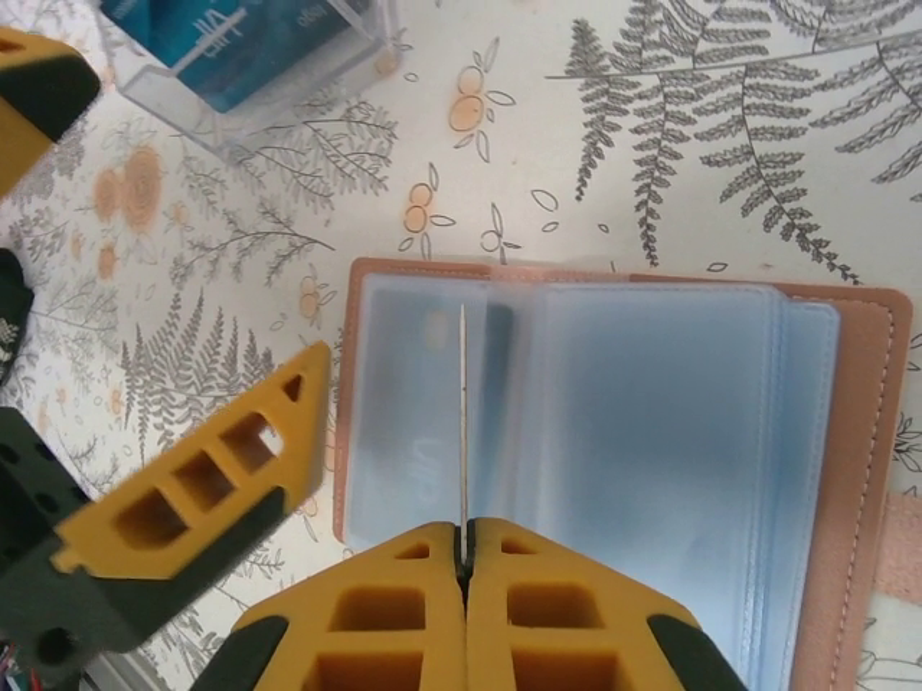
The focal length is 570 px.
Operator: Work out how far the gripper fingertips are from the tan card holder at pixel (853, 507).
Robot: 8.4 cm
